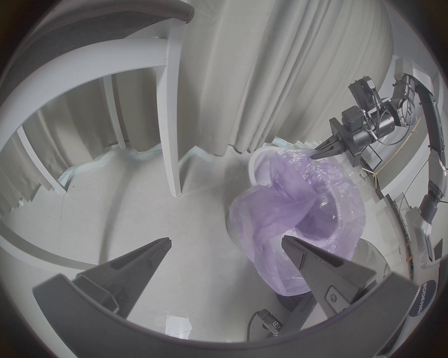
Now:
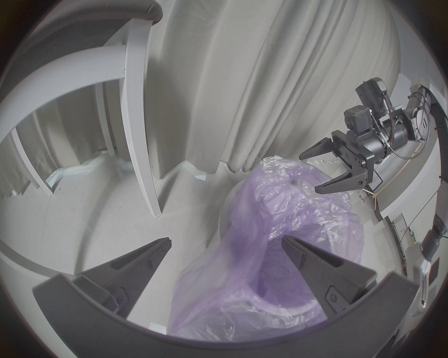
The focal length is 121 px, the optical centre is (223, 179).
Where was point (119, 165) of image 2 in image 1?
[132, 156]
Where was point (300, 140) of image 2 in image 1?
[298, 121]
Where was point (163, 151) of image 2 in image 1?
[178, 137]
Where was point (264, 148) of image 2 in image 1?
[266, 129]
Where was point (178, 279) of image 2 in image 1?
[204, 250]
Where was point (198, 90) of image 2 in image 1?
[205, 80]
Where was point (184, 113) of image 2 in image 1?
[194, 101]
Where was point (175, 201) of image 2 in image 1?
[192, 182]
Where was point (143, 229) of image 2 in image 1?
[166, 209]
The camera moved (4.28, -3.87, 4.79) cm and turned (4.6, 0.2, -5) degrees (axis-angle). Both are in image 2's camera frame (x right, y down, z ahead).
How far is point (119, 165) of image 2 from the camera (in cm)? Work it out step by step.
Same point in image 1: (132, 156)
Lens distortion: too large to triangulate
Depth by eye ≈ 40.8 cm
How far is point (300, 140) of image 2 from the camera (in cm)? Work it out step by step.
Same point in image 1: (298, 121)
Lens distortion: too large to triangulate
Depth by eye ≈ 63.4 cm
